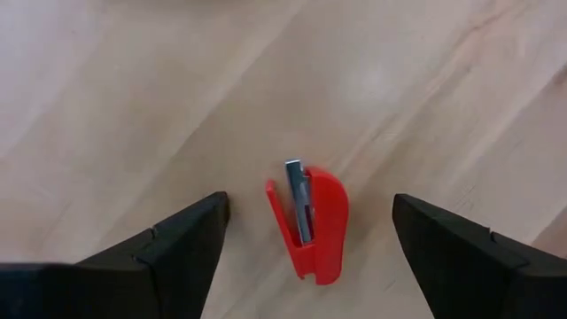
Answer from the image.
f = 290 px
### how far is the hand from the small red stapler seen at x=309, y=221 at the finger tips
1.6 centimeters

